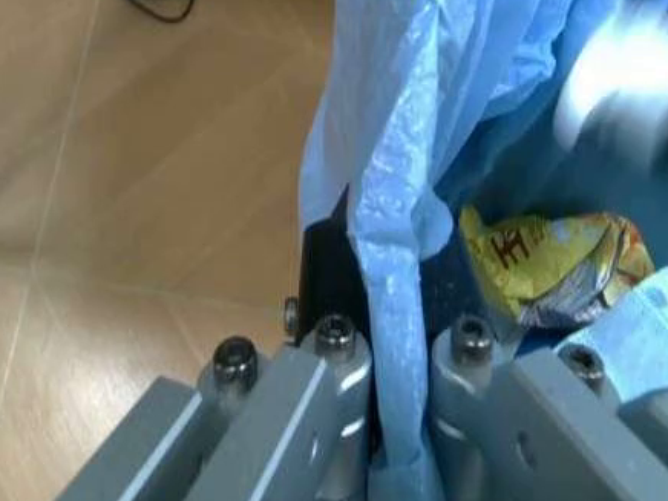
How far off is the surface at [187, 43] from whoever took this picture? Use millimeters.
912
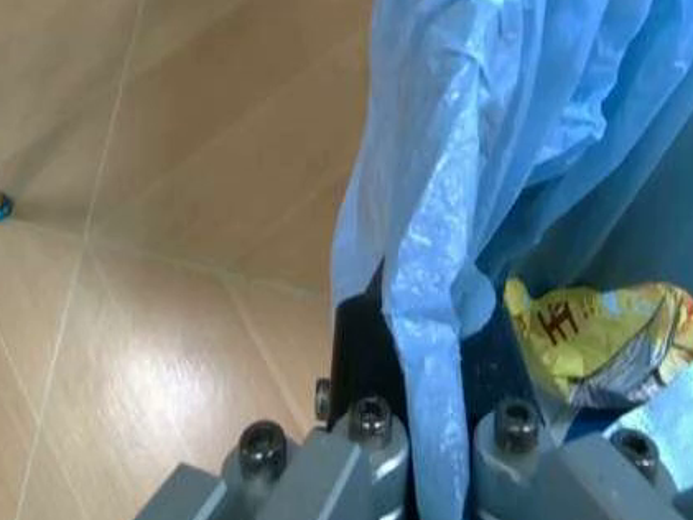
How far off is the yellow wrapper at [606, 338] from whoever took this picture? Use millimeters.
206
